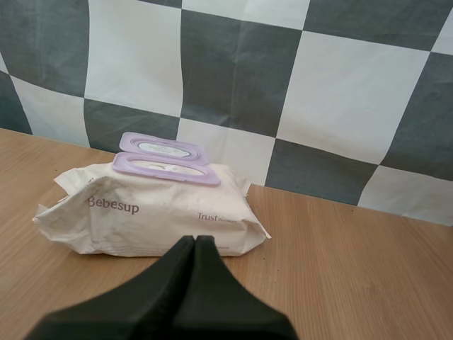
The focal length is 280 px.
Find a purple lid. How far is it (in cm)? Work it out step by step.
Position in the image: (137, 143)
Endpoints: (121, 140), (206, 155)
Size in pixels = √((206 - 121)² + (155 - 140)²) = 86 px
Real size ≈ 10.8 cm
Depth = focal length · real size / size in pixels = 280 · 10.8 / 86 = 35.2 cm
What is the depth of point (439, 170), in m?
0.388
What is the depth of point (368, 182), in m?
0.426
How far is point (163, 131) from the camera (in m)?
0.448
